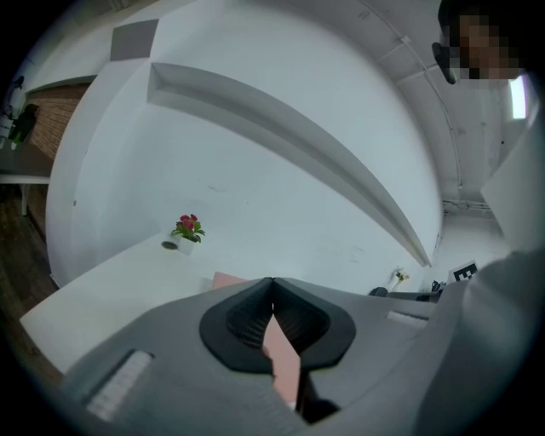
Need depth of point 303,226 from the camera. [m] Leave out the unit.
0.726

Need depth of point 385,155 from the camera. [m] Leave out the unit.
0.692

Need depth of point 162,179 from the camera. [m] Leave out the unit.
0.493

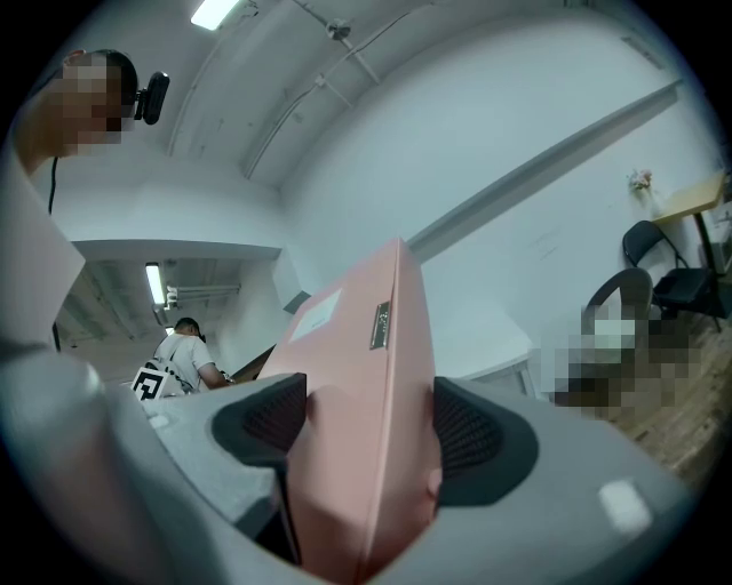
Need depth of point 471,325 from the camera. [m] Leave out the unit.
1.095

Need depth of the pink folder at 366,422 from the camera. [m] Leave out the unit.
0.063

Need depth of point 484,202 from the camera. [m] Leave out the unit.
0.989

